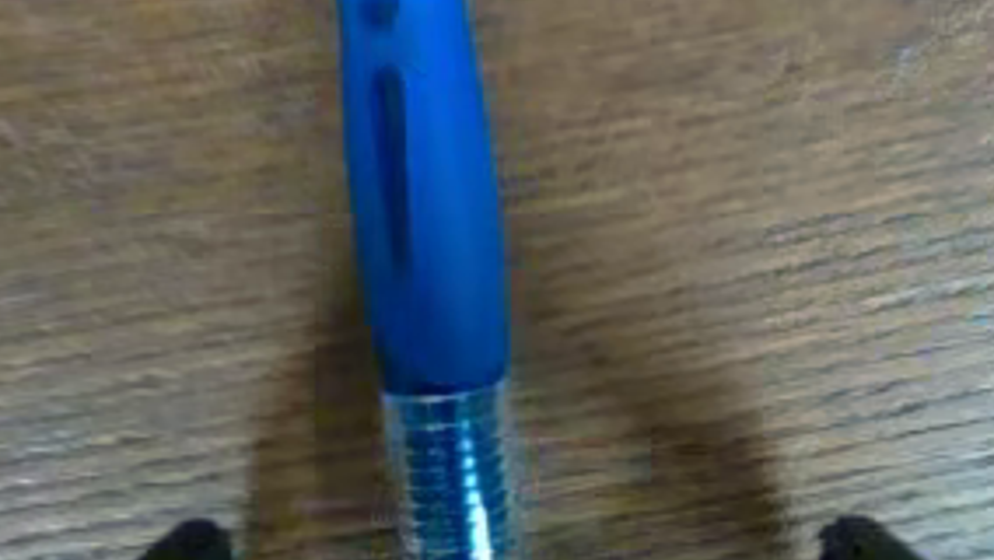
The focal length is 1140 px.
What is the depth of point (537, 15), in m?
0.101
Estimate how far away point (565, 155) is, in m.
0.102
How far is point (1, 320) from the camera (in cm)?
10.3
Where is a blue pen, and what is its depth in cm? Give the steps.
Location: (418, 141)
Edge pixels: (357, 245), (503, 232)
Size in the image = sqrt((503 - 357)**2 + (245 - 232)**2) = 147 px
Actual size ~ 1.2 cm
Depth = focal length * actual size / size in the image = 1140 * 1.2 / 147 = 9.3 cm
